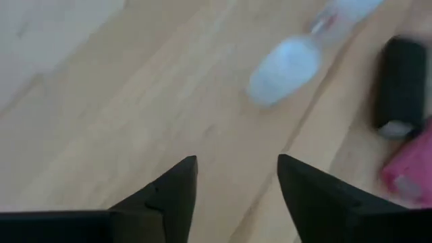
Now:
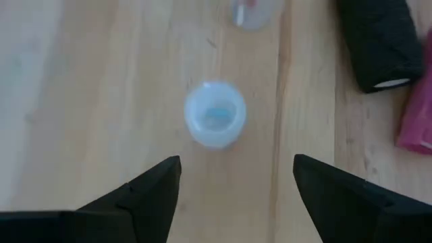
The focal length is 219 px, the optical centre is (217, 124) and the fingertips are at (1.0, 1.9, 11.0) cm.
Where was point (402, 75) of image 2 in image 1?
[410, 119]
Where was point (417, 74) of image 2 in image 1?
[419, 127]
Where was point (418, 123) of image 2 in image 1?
[404, 162]
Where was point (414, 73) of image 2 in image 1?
[417, 123]
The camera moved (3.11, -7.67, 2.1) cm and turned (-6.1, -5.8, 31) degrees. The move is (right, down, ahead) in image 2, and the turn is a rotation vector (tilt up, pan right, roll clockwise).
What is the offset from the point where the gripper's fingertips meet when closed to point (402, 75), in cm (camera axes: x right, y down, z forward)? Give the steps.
In image 1: (410, 119)
Lens distortion: small
With the camera's turn undone = (410, 119) rotated by (6.1, 5.8, -31) degrees = (418, -24)
Shift in y = -24 − 75 = -99 px
Pixels from centre = -24 − 124 = -148 px
Depth = (focal length × move down − pixels from centre × move ahead) / shift = (219 × (-7.67) − (-148) × 2.1) / (-99) = (-1679.73 − (-310.8)) / (-99) = -1368.93 / (-99) = 13.8 cm
Right of the camera = (x − centre x) × depth / focal length = (402 − 217) × 13.8 / 219 = 11.7 cm
Down from the camera = (y − centre y) × depth / focal length = (75 − 124) × 13.8 / 219 = -3.1 cm
From the fingertips = (right, down, depth) − fingertips = (11.7, -3.1, 13.8) − (1.0, 1.9, 11.0) = (10.7, -5.0, 2.8) cm
Between the fingers? no
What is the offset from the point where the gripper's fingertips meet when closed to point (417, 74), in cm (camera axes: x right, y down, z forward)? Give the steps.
In image 1: (419, 127)
Lens distortion: small
With the camera's turn undone = (419, 127) rotated by (6.1, 5.8, -31) degrees = (432, -22)
Shift in y = -22 − 74 = -96 px
Pixels from centre = -22 − 124 = -146 px
Depth = (focal length × move down − pixels from centre × move ahead) / shift = (219 × (-7.67) − (-146) × 2.1) / (-96) = (-1679.73 − (-306.6)) / (-96) = -1373.13 / (-96) = 14.3 cm
Right of the camera = (x − centre x) × depth / focal length = (417 − 217) × 14.3 / 219 = 13.1 cm
Down from the camera = (y − centre y) × depth / focal length = (74 − 124) × 14.3 / 219 = -3.3 cm
From the fingertips = (right, down, depth) − fingertips = (13.1, -3.3, 14.3) − (1.0, 1.9, 11.0) = (12.1, -5.2, 3.3) cm
Between the fingers? no
